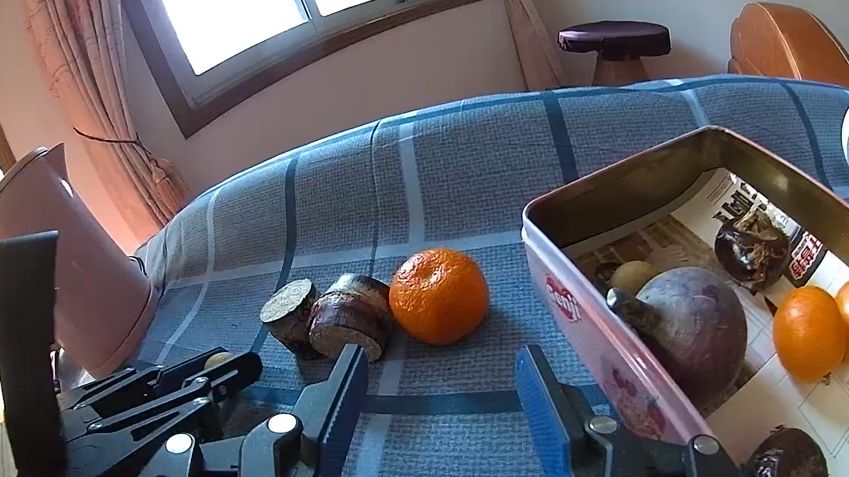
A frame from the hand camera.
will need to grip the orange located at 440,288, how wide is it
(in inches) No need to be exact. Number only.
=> 2
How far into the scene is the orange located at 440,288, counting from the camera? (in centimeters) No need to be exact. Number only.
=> 16
